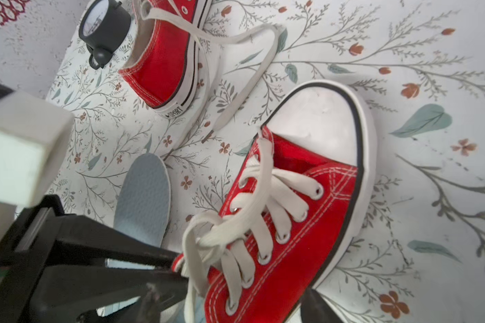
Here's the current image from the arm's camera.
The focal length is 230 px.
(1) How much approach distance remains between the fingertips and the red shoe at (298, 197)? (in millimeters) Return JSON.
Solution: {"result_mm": 59}
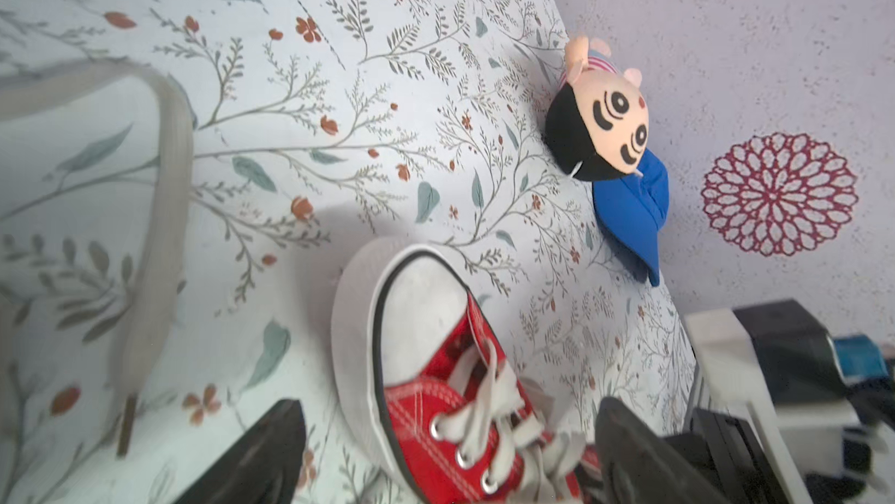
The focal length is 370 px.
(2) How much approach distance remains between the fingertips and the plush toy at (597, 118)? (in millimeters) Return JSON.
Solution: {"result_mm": 314}
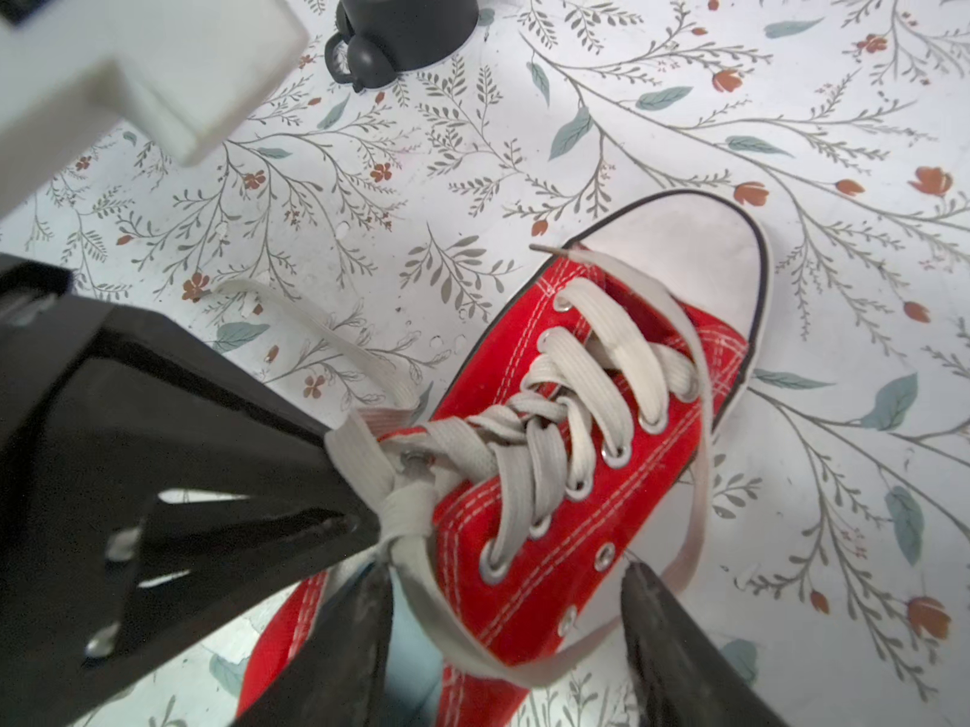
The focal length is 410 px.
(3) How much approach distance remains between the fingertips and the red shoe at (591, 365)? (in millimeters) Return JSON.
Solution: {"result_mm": 42}
